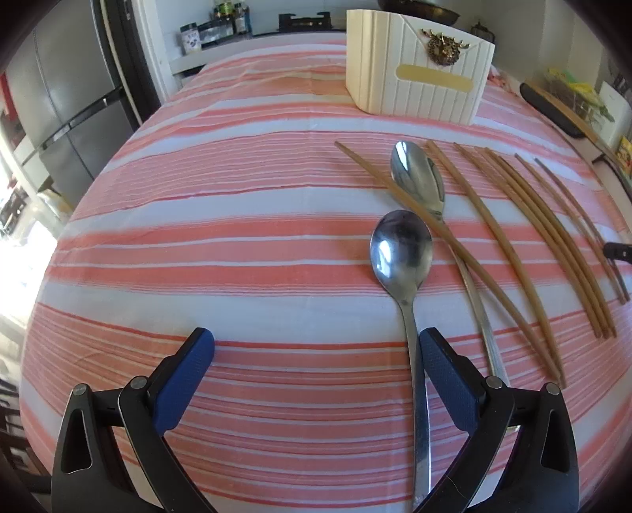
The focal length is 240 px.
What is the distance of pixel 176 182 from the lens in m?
0.180

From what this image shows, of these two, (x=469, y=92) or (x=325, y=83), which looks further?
(x=325, y=83)

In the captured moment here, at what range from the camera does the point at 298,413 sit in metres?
0.092

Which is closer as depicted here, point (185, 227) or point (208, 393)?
point (208, 393)

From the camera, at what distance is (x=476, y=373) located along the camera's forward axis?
6.7 cm

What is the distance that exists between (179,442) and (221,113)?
322mm

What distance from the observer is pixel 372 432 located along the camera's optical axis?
8.6 cm

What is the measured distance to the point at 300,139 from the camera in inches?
7.91

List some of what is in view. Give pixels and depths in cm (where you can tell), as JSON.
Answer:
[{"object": "chopstick", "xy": [446, 237], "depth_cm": 13.6}, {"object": "fridge", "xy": [71, 118]}]

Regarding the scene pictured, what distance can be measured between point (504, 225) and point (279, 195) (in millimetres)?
172

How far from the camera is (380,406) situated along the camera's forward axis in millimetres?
92

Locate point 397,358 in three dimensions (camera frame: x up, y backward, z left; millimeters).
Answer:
(-46, -104, -39)

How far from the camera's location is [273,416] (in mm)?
92

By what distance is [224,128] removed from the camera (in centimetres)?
22.4

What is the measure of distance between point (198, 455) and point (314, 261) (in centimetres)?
12.1

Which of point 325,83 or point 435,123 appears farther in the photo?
point 325,83

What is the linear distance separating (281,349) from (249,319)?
0.074 feet

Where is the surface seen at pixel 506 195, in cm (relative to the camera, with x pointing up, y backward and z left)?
(5.9, -16.1, -17.2)
